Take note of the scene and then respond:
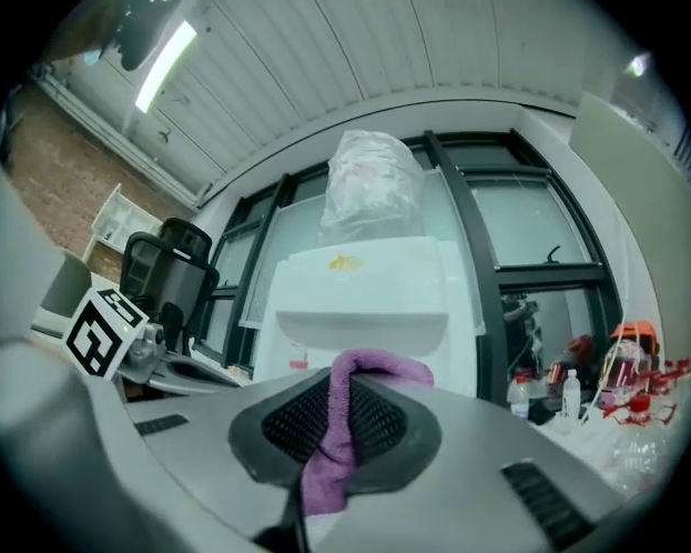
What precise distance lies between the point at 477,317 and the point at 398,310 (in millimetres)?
753

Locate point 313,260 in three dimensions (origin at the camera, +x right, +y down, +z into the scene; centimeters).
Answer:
(-5.0, -2.5, 25.9)

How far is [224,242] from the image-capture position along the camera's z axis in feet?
6.067

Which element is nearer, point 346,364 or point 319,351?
point 346,364

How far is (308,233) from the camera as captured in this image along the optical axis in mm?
1316

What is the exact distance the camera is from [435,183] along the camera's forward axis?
3.513 ft

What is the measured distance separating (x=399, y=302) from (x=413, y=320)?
0.026 meters

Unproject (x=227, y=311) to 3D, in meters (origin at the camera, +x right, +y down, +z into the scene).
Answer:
(-1.183, 0.343, 1.459)

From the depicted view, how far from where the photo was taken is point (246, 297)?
126.9 cm

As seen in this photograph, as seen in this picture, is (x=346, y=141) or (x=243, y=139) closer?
(x=346, y=141)

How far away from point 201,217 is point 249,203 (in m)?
0.818

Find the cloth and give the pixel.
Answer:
(332, 438)

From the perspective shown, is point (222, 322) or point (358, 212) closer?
point (358, 212)

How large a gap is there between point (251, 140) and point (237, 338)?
2285mm

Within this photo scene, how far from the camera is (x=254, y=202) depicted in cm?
217.9

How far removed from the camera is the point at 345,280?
220 mm

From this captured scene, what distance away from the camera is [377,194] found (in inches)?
12.82

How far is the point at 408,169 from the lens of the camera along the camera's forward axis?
14.86 inches

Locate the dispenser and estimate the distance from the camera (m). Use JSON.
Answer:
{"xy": [365, 292], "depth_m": 0.203}
